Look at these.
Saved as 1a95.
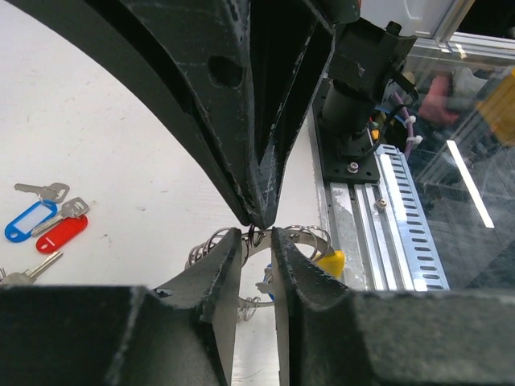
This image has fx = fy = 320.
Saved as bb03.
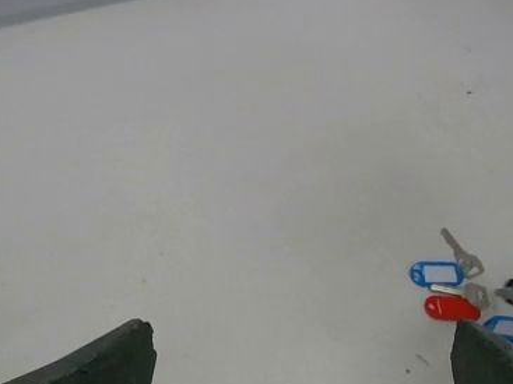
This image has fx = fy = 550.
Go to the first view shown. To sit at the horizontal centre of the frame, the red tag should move right.
